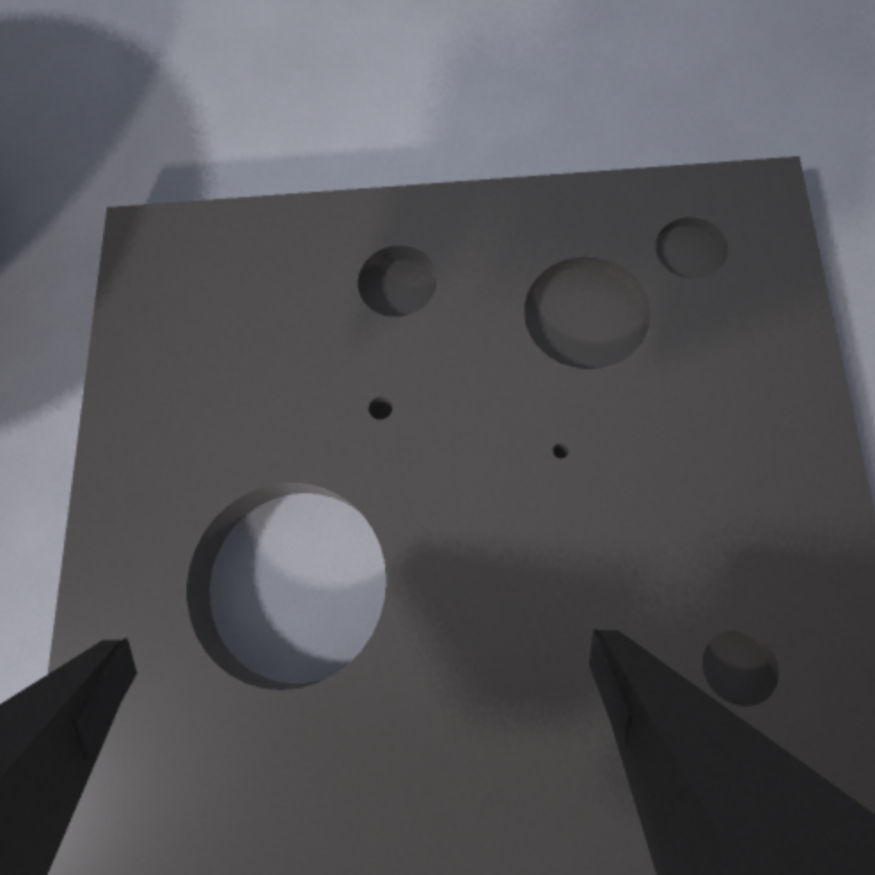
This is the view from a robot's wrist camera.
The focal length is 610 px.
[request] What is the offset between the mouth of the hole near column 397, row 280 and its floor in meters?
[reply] 0.008 meters
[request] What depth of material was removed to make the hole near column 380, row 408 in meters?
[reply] 0.008 meters
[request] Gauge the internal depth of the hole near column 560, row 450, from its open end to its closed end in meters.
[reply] 0.007 meters
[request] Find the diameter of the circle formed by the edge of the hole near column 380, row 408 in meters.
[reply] 0.007 meters
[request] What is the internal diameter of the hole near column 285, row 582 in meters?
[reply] 0.053 meters
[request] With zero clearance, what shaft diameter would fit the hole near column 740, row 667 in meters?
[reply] 0.017 meters
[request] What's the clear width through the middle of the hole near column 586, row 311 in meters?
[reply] 0.035 meters
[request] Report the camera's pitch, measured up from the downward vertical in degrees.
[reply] 17 deg
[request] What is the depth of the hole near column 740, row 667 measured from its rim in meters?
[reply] 0.005 meters
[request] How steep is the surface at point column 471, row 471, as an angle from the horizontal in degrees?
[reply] 0 deg
